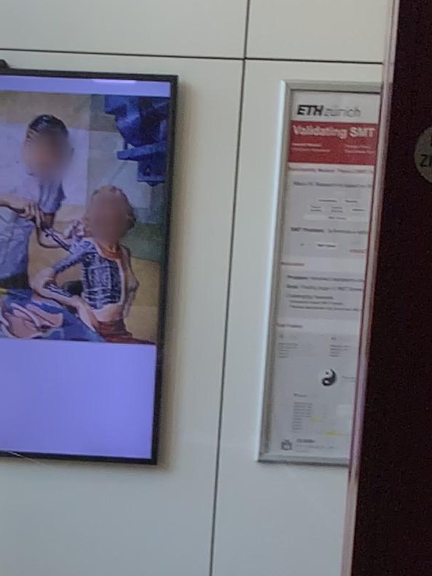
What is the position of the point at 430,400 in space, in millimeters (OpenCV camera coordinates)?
(212, 112, 1168)

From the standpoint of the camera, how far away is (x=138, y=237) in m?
3.81

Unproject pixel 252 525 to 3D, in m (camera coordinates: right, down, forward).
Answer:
(0.13, 0.80, 3.88)

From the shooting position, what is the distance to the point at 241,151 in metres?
3.84

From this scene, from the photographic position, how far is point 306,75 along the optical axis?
384 cm

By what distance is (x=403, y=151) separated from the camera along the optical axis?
1.18m

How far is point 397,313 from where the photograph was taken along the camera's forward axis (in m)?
1.17

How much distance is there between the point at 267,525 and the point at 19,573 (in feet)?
2.83

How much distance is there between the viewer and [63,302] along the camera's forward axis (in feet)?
12.6

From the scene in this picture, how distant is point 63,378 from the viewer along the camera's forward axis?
3.79 m

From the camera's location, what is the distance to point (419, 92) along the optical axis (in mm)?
1176

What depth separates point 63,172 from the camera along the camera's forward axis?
3792mm

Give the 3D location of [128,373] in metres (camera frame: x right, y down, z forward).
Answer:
(-0.29, 0.28, 3.82)
